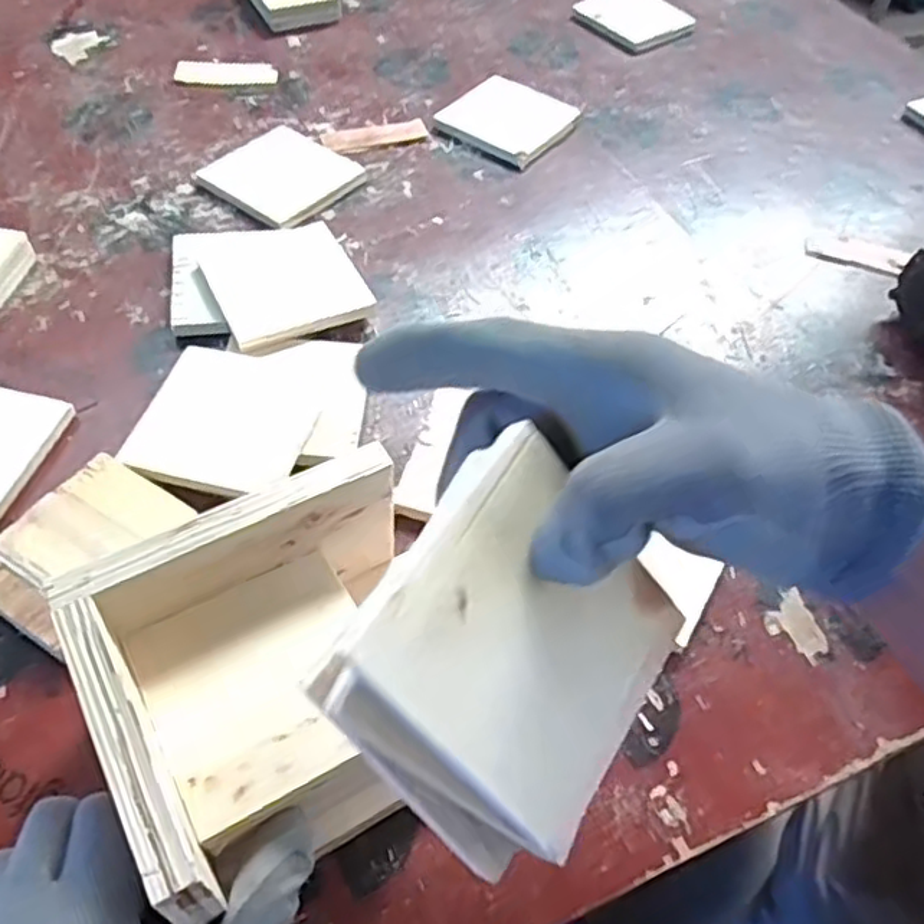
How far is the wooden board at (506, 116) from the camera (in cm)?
68.5
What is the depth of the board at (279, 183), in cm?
62.2
